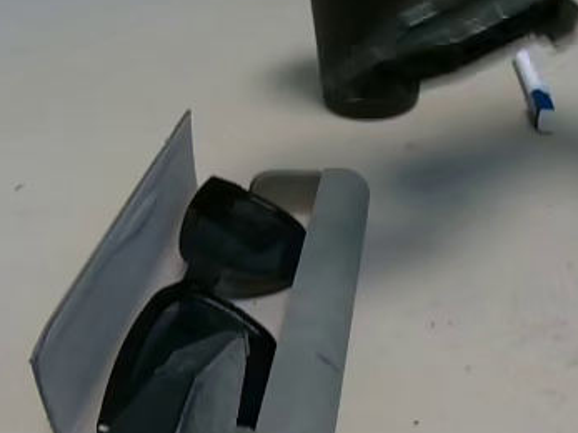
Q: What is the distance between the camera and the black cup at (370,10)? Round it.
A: 36 centimeters.
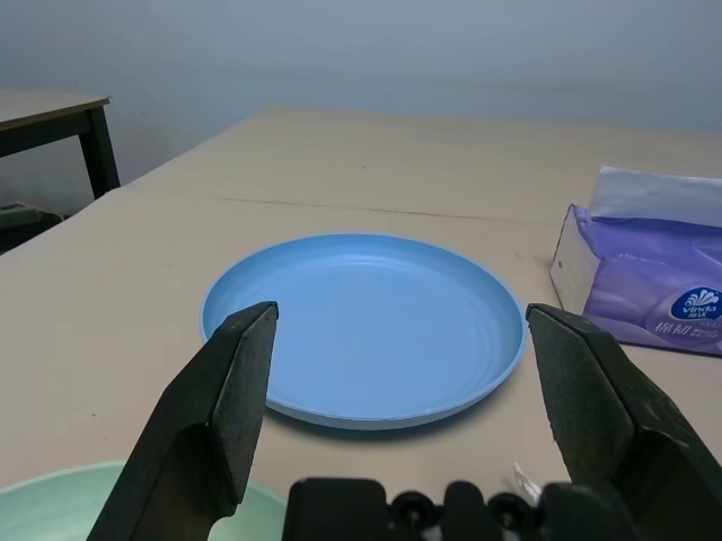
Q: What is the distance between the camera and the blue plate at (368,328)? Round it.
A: 28 centimeters.
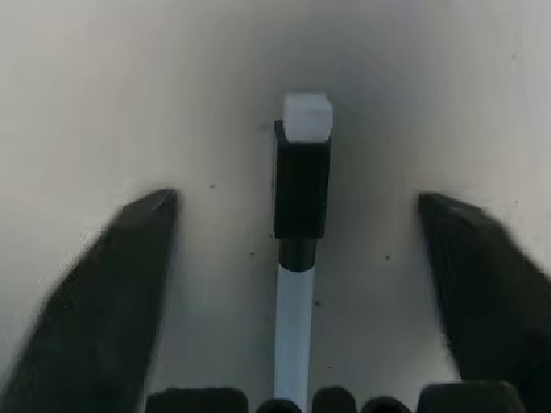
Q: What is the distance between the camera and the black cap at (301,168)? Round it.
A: 11 centimeters.
